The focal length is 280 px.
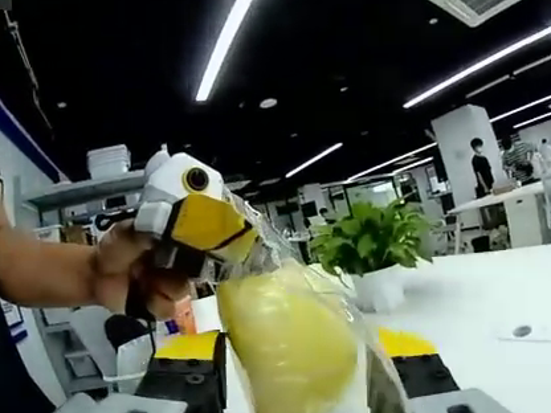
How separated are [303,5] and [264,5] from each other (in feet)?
1.141

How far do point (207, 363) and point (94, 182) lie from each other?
245.5 centimetres

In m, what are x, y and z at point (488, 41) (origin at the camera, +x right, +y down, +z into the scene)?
(2.677, -2.168, 2.331)

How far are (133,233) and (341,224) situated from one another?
614 millimetres

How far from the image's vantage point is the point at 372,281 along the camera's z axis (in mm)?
706

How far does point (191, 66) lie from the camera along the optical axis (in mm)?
2534

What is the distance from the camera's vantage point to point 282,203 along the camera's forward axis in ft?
20.076

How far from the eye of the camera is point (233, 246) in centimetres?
13.3

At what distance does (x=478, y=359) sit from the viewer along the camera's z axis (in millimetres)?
323

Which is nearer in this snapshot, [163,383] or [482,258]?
[163,383]

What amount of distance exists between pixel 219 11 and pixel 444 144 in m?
4.560

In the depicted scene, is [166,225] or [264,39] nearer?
[166,225]

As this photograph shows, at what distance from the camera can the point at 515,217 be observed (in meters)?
2.070

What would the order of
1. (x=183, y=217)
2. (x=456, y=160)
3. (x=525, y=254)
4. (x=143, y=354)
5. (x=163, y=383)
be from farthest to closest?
(x=456, y=160) > (x=143, y=354) > (x=525, y=254) > (x=183, y=217) > (x=163, y=383)

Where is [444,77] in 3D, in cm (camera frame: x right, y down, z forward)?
(244.9, -193.5, 325.0)

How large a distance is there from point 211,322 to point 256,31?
2.399 meters

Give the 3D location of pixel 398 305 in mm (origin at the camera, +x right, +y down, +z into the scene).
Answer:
(353, 288, 720)

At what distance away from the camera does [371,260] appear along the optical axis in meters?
0.705

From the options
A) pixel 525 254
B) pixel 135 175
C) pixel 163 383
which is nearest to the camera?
pixel 163 383

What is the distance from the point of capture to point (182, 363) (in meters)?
0.081

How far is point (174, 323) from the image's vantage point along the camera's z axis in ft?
3.222

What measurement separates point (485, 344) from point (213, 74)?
107.24 inches

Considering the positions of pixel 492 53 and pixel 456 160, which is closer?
pixel 492 53
